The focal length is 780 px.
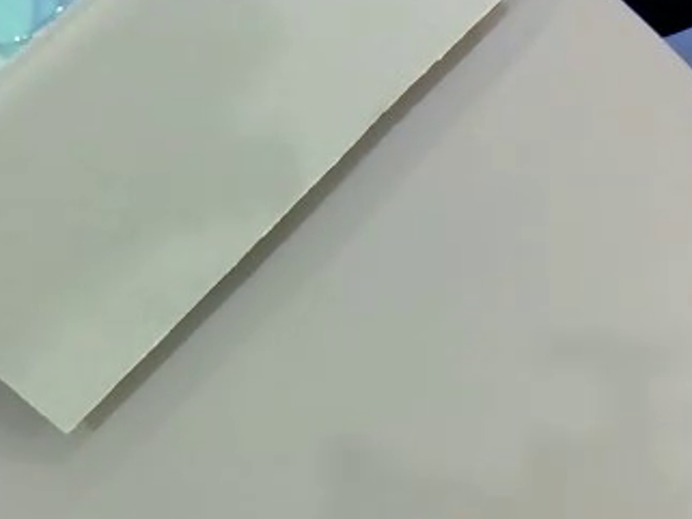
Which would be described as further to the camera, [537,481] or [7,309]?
[537,481]

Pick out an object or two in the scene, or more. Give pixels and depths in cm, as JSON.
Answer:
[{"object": "tan table", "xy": [563, 371], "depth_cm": 37.5}]

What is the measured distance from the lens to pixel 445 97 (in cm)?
40.1

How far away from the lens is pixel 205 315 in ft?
1.150

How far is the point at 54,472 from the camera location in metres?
0.321

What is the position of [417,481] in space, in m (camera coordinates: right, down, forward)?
(0.034, 0.101, 0.348)

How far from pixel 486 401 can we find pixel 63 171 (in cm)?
21.7

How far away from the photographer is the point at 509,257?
384 millimetres

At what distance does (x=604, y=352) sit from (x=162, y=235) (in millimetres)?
225

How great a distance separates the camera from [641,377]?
0.382 m

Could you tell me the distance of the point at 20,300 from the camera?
0.931 feet

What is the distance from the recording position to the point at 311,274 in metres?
0.364

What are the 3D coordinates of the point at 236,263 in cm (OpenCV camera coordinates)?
(-4.7, 0.2, 33.4)

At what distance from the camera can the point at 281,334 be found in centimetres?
35.5

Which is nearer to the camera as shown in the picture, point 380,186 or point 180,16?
point 180,16

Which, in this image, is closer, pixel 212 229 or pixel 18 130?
pixel 18 130

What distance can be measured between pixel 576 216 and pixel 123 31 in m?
0.242

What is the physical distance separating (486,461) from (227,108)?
0.653ft
